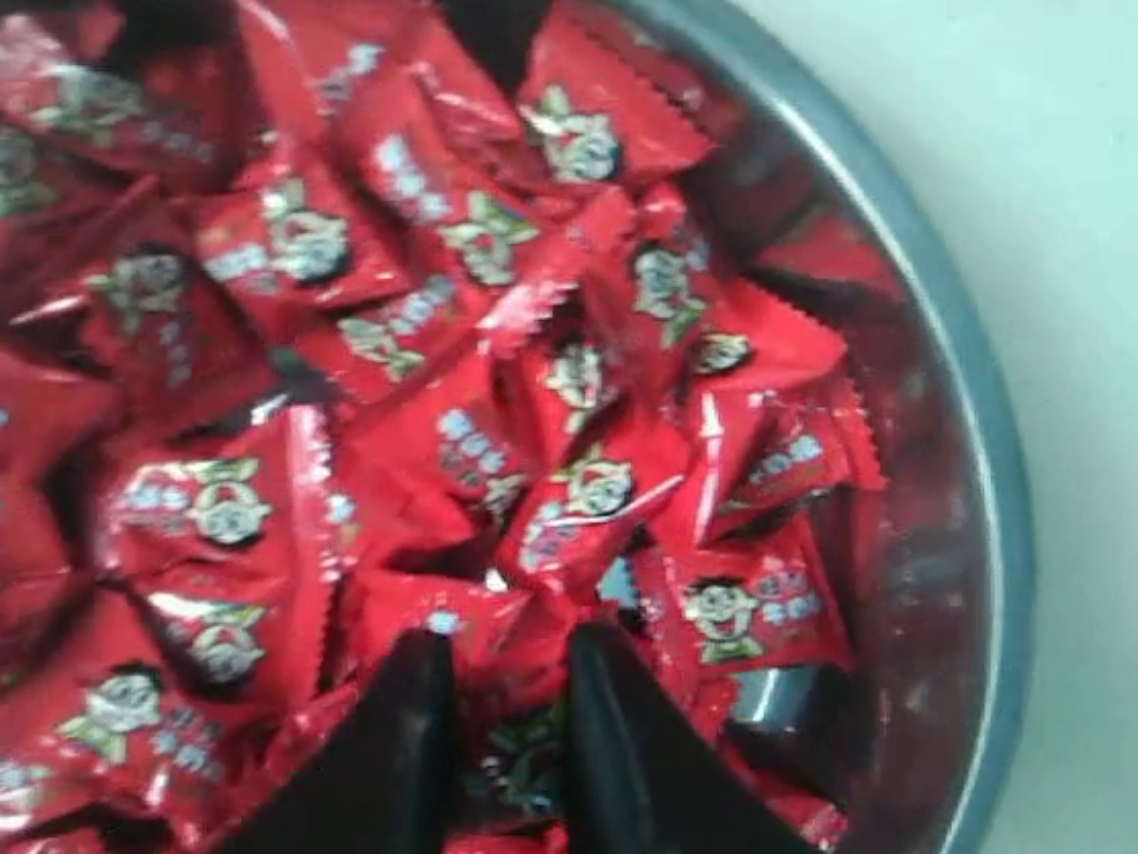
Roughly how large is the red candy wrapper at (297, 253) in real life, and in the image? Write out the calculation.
Real size ≈ 2.6 cm
Endpoints: (244, 173), (333, 308)
Size in pixels = sqrt((333 - 244)^2 + (308 - 173)^2) = 162 px
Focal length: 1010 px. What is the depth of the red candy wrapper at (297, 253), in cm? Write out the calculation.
Distance = focal length * real size / size in pixels = 1010 * 2.6 / 162 = 16.2 cm
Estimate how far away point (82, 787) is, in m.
0.163
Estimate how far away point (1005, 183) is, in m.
0.182
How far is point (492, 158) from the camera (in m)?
0.145
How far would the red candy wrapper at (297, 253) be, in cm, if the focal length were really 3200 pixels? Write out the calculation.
Distance = focal length * real size / size in pixels = 3200 * 2.6 / 162 = 51.4 cm
